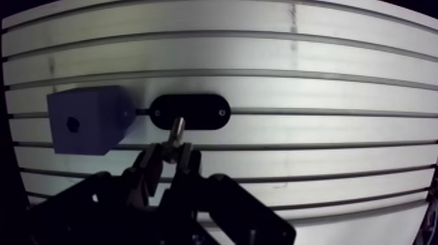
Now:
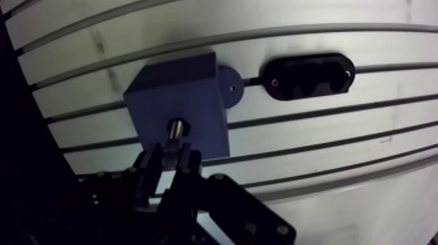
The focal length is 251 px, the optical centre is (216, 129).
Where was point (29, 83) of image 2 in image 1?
[5, 84]
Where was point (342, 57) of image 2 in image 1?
[219, 98]
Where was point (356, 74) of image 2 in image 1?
[238, 115]
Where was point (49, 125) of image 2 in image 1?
[10, 120]
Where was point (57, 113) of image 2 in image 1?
[17, 111]
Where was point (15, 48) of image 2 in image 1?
[3, 56]
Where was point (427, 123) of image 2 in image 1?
[335, 175]
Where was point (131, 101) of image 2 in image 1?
[52, 103]
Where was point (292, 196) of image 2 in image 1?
hidden
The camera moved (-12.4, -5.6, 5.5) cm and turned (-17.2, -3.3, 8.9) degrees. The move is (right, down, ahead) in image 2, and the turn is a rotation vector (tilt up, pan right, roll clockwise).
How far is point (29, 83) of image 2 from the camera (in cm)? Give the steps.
Match in image 1: (5, 84)
Lens distortion: too large to triangulate
Estimated depth ≈ 24.8 cm
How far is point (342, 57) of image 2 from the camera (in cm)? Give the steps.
Match in image 1: (219, 98)
Lens distortion: too large to triangulate
Estimated depth ≈ 22.9 cm
